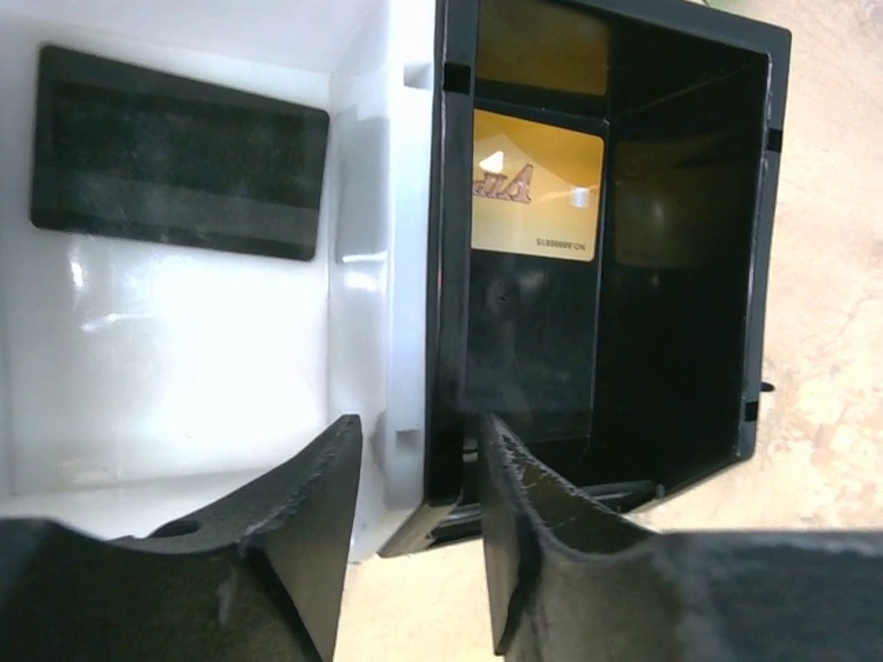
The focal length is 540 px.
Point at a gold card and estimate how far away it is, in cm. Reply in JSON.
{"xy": [534, 171], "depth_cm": 22.6}
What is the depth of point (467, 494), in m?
0.184
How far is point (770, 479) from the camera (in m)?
0.304
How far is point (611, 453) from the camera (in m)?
0.235
